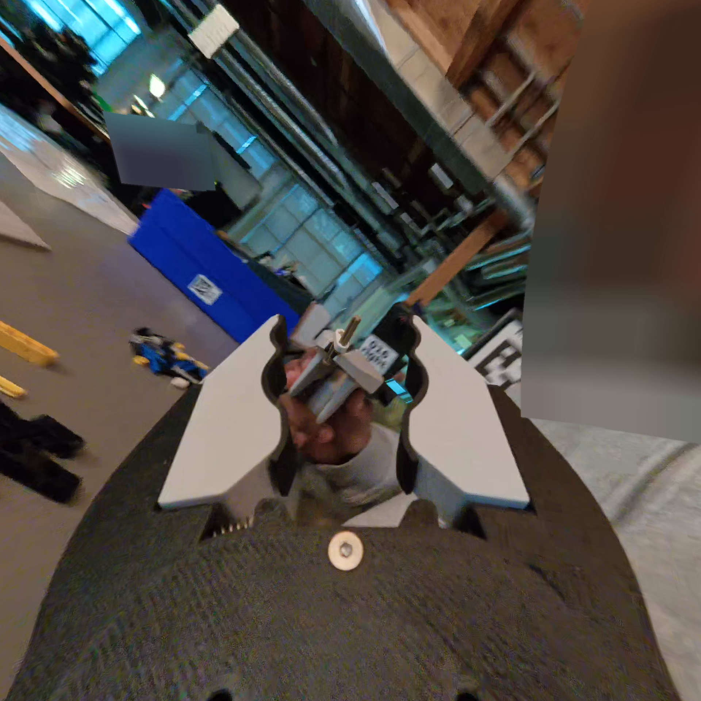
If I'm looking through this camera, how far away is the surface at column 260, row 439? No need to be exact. Approx. 7 cm.
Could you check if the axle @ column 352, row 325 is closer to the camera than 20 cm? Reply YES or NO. YES.
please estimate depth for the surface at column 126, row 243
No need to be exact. Approx. 45 cm.
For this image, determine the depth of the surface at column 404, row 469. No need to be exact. Approx. 8 cm.
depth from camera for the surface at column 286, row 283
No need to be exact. Approx. 52 cm.
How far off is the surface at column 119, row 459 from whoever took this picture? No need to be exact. Approx. 15 cm.
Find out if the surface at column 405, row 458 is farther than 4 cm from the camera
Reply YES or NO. YES.
